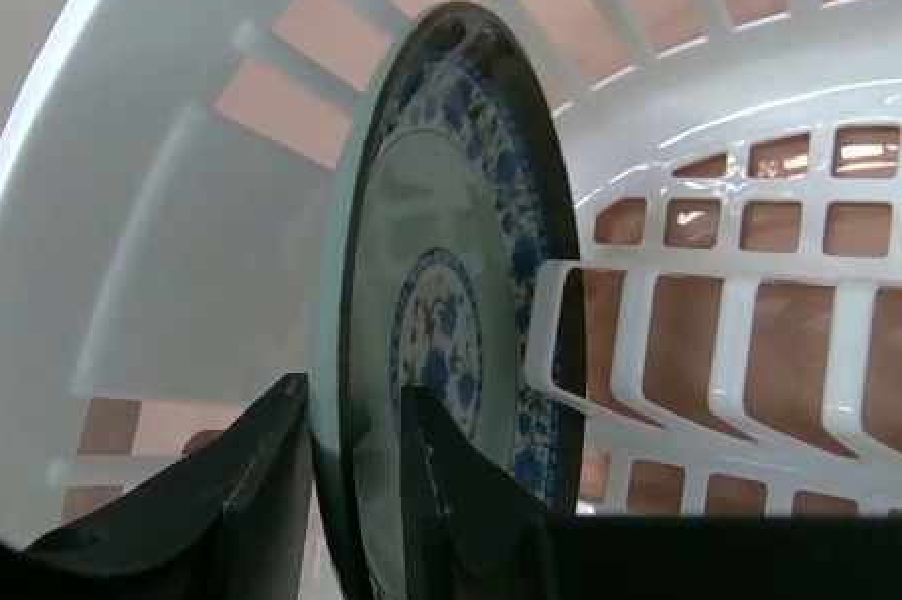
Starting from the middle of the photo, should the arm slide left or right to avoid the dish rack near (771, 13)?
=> Left
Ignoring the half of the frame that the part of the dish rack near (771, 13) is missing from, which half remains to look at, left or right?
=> Right
